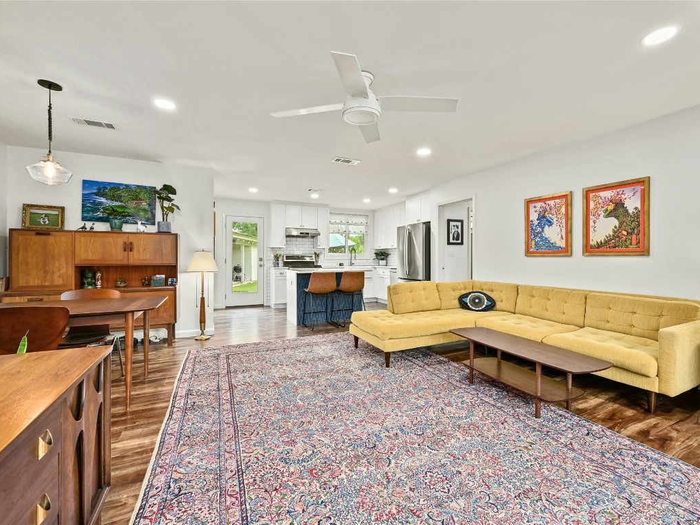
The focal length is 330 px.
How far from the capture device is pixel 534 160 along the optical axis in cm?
440

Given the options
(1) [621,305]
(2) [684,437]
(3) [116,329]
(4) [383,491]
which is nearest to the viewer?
(4) [383,491]

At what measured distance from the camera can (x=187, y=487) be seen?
1750mm

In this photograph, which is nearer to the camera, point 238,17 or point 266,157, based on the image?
point 238,17

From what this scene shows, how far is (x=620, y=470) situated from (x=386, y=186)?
17.6ft

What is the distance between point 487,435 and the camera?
7.14ft

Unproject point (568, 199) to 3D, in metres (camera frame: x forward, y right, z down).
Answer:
(3.97, 2.67, -0.77)

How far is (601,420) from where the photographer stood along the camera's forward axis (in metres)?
2.35

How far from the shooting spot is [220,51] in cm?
226

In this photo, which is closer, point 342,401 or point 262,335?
point 342,401

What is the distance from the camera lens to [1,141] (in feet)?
13.4

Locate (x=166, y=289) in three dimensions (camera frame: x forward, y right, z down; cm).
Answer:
(461, -246, 36)

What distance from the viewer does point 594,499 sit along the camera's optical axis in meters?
1.59

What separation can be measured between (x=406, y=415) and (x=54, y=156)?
5.25 metres

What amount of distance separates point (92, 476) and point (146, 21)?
2344 mm

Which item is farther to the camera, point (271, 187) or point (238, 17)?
point (271, 187)

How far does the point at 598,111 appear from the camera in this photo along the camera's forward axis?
3042 millimetres

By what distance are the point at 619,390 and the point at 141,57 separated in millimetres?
4637

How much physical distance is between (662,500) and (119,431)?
3.19 metres

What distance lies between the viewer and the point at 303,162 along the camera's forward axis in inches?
190

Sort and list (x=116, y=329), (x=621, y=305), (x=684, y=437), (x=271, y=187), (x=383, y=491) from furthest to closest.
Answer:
(x=271, y=187) → (x=116, y=329) → (x=621, y=305) → (x=684, y=437) → (x=383, y=491)

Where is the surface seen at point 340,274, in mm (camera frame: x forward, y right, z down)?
(5703, -145, 202)

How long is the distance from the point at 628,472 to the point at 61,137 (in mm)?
5851
